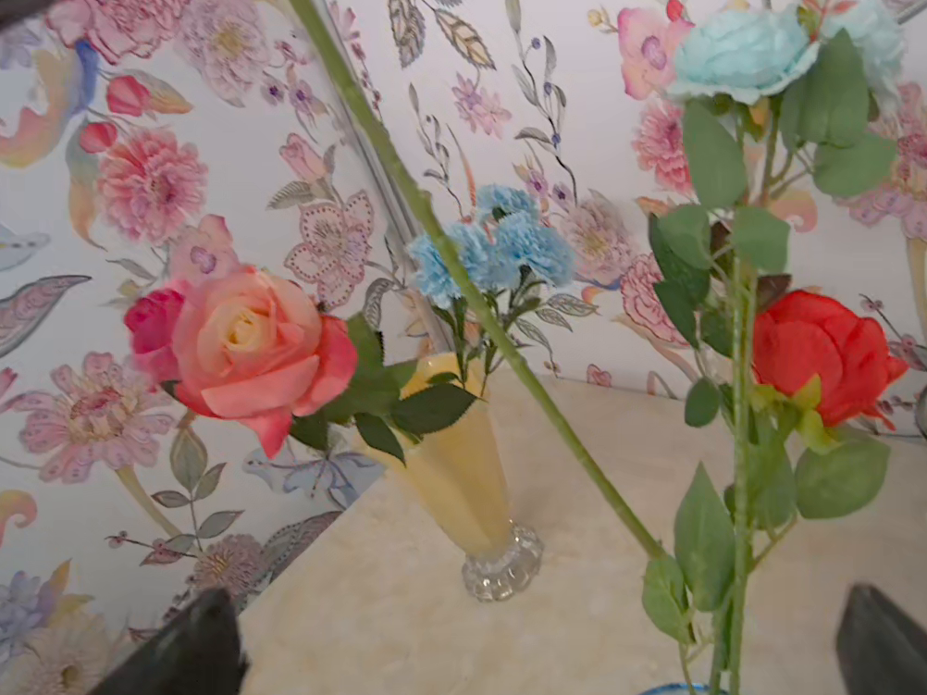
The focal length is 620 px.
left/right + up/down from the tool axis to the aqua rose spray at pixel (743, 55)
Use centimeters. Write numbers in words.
nine centimetres to the right and five centimetres up

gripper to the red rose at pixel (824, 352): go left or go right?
right

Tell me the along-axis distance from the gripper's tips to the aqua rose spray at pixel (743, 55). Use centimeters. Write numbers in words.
twenty-one centimetres

